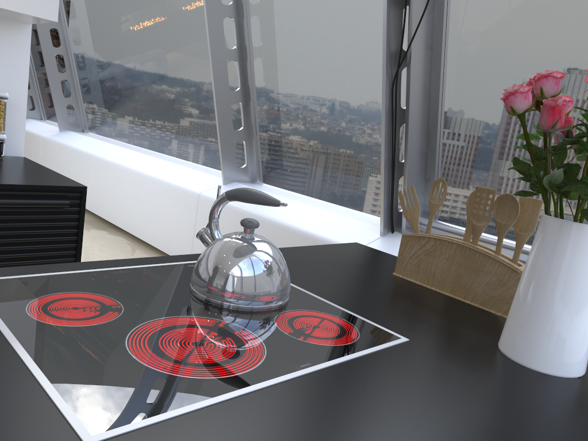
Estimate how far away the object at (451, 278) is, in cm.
138.1
